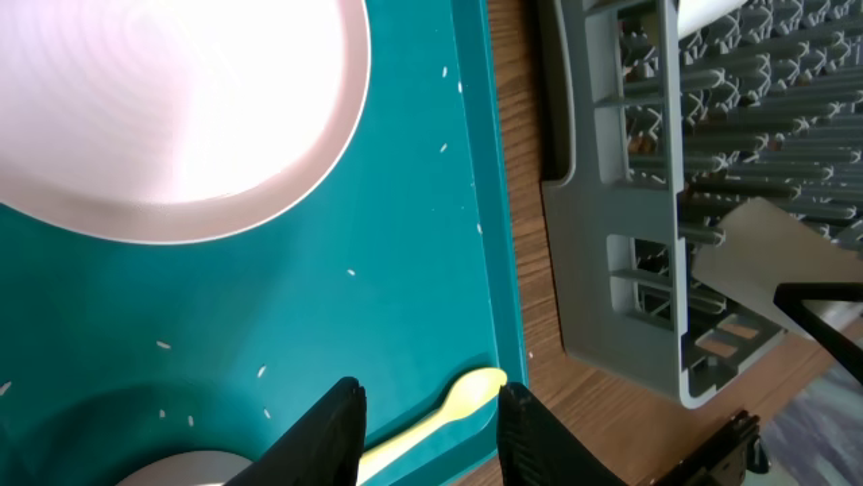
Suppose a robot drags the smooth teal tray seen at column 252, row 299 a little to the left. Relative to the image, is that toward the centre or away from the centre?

Away from the centre.

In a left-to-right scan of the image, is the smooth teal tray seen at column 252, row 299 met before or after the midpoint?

Before.

